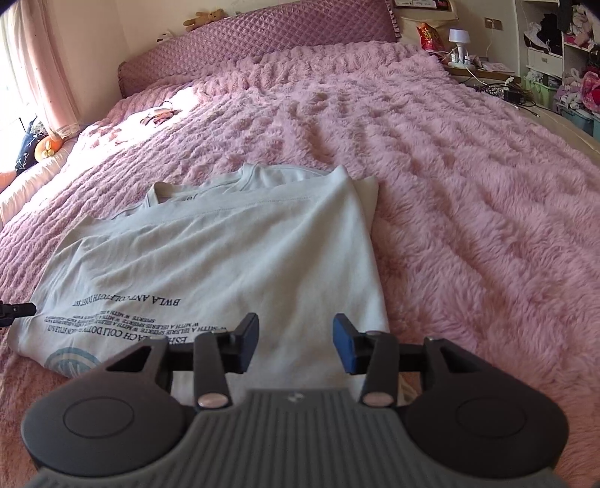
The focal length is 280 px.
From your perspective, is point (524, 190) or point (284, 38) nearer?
point (524, 190)

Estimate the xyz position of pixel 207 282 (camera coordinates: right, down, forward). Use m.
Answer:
(-0.079, 0.027, 0.243)

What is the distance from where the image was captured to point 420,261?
20.5cm

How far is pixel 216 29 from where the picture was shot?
140.9cm

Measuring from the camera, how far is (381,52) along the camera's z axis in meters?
1.07

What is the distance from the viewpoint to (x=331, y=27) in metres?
1.32

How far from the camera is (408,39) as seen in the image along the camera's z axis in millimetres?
1290

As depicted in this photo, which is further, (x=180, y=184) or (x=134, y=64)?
(x=134, y=64)

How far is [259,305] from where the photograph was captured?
0.21 metres

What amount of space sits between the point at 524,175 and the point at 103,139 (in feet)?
5.58

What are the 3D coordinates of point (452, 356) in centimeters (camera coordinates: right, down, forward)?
(4.9, 3.2, 7.4)

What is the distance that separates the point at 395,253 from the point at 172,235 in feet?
0.82

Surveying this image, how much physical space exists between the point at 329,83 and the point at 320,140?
0.68m

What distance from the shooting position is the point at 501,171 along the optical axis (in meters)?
0.27

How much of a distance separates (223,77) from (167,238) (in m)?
1.40

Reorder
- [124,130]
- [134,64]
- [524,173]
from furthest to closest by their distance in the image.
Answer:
[134,64]
[124,130]
[524,173]

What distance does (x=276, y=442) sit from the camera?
4.4 centimetres

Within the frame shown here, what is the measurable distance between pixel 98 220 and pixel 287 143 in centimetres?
36.8

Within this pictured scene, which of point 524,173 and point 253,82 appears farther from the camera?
point 253,82

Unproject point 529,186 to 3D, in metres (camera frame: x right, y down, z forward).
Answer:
(0.269, -0.076, 0.234)

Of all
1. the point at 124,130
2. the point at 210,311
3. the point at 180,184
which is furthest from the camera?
the point at 124,130

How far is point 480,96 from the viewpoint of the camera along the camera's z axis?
621 millimetres

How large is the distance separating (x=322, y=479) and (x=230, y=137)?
675 mm
